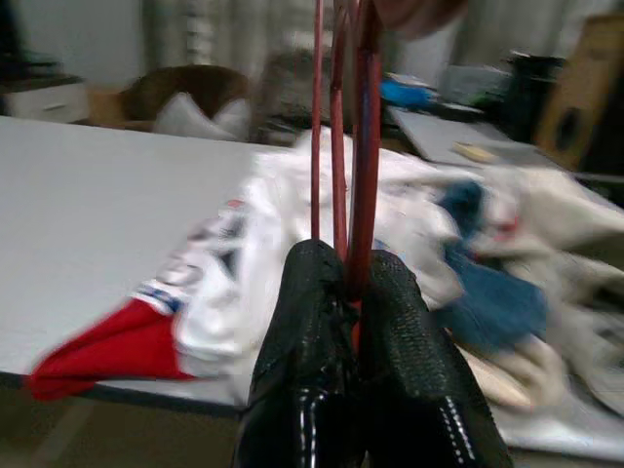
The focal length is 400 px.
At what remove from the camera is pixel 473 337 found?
29.9 cm

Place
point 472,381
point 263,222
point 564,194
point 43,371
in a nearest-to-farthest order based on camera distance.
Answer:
1. point 472,381
2. point 43,371
3. point 263,222
4. point 564,194

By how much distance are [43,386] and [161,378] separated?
0.236 ft

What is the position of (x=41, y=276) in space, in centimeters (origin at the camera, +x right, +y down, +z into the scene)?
(-25.8, 4.0, 37.8)

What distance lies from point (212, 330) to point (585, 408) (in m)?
0.275

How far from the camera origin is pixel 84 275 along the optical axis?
384 millimetres

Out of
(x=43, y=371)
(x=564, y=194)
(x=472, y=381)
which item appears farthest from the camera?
(x=564, y=194)

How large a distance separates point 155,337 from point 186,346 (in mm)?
28

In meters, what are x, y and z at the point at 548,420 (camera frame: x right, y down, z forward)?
(0.168, 0.132, 0.281)

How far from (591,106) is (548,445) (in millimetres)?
840

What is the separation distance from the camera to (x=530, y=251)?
40.4 centimetres

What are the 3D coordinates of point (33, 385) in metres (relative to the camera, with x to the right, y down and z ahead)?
(-0.180, 0.098, 0.257)

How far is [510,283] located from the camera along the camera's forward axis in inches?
13.03

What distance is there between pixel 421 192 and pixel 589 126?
2.503ft

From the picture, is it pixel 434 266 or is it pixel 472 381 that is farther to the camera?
pixel 434 266

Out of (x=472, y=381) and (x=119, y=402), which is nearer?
(x=472, y=381)

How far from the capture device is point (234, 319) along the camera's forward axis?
0.937 ft

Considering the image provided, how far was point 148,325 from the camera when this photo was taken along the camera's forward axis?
0.984 ft

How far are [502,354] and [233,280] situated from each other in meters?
0.212

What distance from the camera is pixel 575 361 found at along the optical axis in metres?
0.307

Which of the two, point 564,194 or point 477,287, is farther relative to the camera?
point 564,194

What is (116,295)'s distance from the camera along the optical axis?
355 millimetres

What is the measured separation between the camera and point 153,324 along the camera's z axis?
0.986ft
